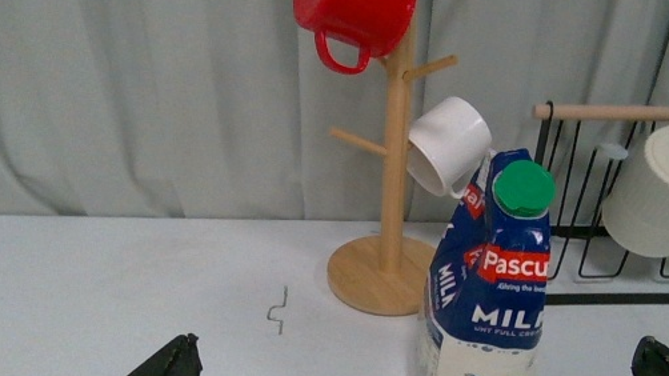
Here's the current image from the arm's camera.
Not the length, the width: how wide is the green cap, in cm? Number only.
Answer: 3.1
Work out how far the cup at 451,139 is from the camera's viewpoint. Use cm. Number only.
Answer: 46.6
